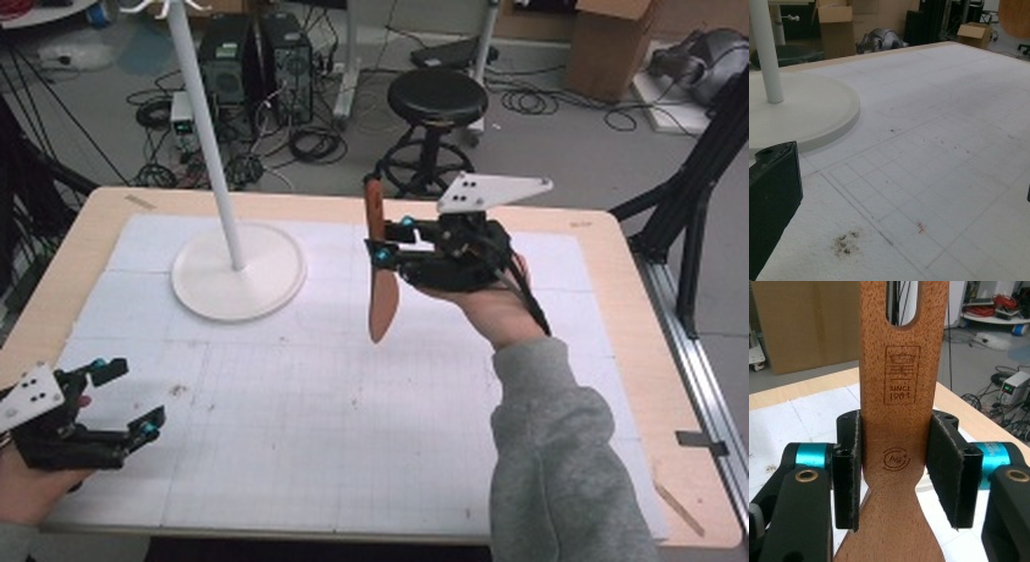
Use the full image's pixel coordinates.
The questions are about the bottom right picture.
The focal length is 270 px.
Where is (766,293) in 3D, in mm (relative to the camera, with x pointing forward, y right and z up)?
(1554, -747, 778)

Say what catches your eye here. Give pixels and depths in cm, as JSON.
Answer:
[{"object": "wooden spatula", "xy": [904, 386], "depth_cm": 8.8}]

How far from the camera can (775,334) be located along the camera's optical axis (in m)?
1.702

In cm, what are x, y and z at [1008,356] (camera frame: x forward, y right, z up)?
(228.7, 98.2, 54.3)

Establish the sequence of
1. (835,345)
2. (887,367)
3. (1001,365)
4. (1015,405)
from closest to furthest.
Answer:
(887,367) → (1015,405) → (835,345) → (1001,365)

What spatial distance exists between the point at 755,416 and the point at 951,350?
208.1 centimetres

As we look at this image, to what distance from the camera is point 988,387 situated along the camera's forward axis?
188.1 centimetres

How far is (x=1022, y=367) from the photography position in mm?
2138

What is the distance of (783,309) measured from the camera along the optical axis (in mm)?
1647

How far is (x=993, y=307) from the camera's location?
2636mm

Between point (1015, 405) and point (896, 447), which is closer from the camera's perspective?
point (896, 447)

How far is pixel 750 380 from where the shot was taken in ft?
5.815

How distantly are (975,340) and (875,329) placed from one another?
266.6 centimetres

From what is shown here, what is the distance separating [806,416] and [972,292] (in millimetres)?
2850

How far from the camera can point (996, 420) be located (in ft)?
5.130

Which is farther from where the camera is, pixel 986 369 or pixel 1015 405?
pixel 986 369

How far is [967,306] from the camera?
2669mm

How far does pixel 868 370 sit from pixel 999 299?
2.948 metres
